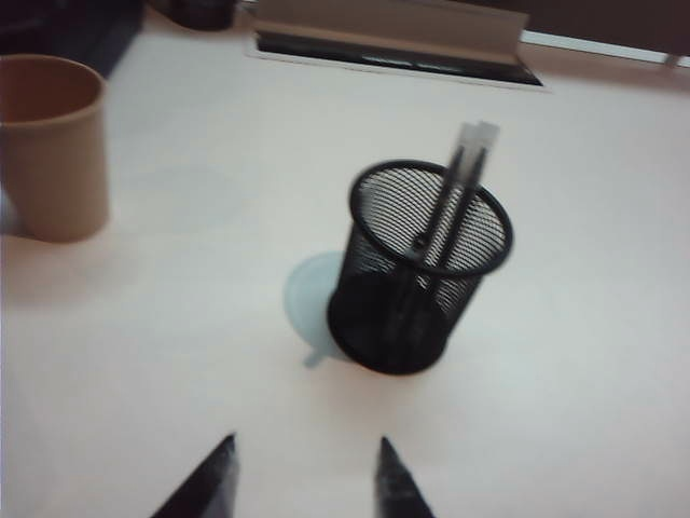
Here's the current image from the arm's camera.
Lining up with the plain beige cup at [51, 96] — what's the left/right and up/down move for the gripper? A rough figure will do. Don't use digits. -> one hundred seventy-nine millimetres to the left, twenty-one millimetres up
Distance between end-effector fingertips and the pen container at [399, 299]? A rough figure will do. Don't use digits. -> one hundred sixty-seven millimetres
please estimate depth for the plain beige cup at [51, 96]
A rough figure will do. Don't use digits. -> three hundred one millimetres
